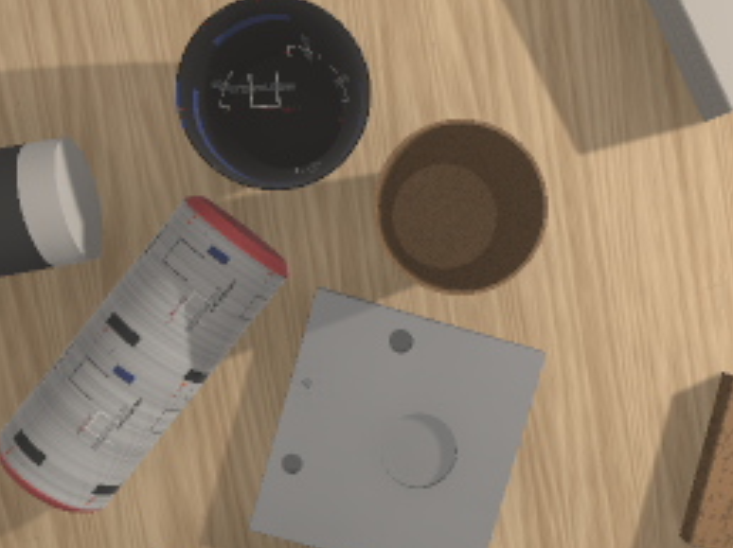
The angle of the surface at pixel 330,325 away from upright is 90 deg.
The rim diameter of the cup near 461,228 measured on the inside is 61 mm.
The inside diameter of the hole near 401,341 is 11 mm.
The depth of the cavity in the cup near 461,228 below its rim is 78 mm.
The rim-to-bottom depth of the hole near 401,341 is 10 mm.
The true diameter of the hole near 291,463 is 9 mm.
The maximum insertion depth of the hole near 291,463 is 7 mm.
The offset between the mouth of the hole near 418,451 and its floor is 4 mm.
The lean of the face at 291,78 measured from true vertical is 90 deg.
